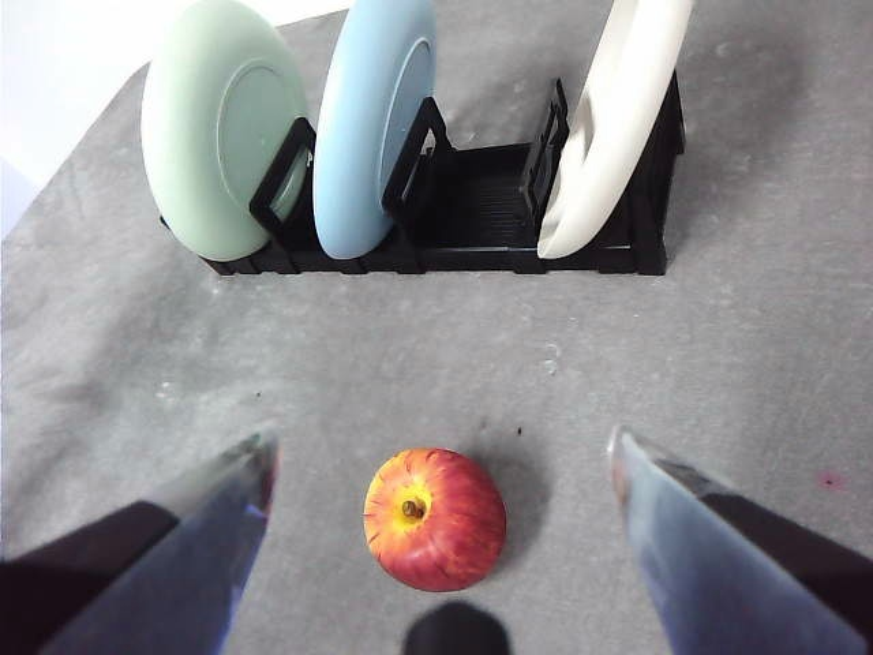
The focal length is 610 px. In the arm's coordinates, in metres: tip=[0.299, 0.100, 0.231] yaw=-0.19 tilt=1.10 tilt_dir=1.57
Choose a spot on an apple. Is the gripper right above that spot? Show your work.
Apple: pixel (434, 517)
Where the gripper would land: below the image
Error right in the image: about -0.062 m
Error up in the image: about 0.051 m
Image right, in the arm's axes = (cos(yaw), sin(yaw)) = (cos(-0.19), sin(-0.19)) = (0.982, -0.189)
Image up, in the arm's axes = (-sin(yaw), cos(yaw)) = (0.189, 0.982)
Move = error right * image right + error up * image up = -0.062 * (0.982, -0.189) + 0.051 * (0.189, 0.982) = (-0.051, 0.062) m
Goal = tip + move = (0.299, 0.100) + (-0.051, 0.062) = (0.248, 0.162) m
Distance to move = sqrt((-0.051)^2 + 0.062^2) = 0.080 m
Lined up (within 0.02 m)? 0.080 >= 0.02, so no
